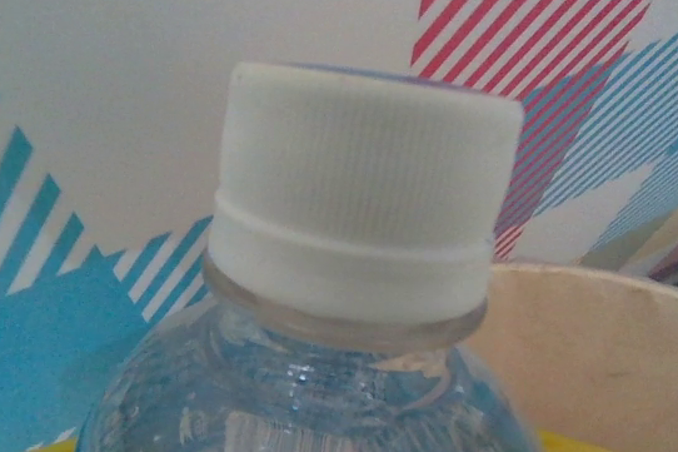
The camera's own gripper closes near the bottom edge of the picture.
sideways and up-down fingertip shift to the ribbed white cap at pixel (363, 180) (metres; use signs: + is right and down) = [0.007, -0.057]
